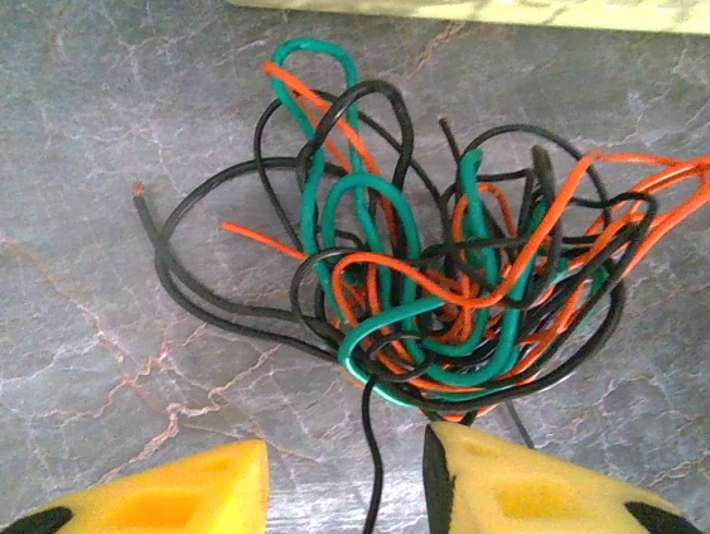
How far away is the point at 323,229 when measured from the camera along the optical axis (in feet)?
0.409

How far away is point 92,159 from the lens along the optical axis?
13.0cm

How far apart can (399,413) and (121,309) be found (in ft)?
0.280

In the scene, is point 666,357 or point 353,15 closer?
point 353,15

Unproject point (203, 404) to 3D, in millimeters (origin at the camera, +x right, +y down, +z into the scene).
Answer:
(-43, 39, 140)

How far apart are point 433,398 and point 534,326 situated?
33 millimetres

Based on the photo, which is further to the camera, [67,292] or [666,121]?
[666,121]

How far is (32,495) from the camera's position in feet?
0.439

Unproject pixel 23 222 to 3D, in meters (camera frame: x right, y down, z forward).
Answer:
(-0.088, -0.012, 0.128)

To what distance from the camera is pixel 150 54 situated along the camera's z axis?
0.428 ft

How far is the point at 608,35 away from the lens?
152 mm

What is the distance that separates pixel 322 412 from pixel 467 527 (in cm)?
8.9

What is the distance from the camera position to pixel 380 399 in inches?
5.85

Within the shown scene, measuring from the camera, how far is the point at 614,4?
127mm

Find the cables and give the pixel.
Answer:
(447, 289)

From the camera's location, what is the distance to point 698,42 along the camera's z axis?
0.158 m

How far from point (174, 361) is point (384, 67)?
10.2 centimetres
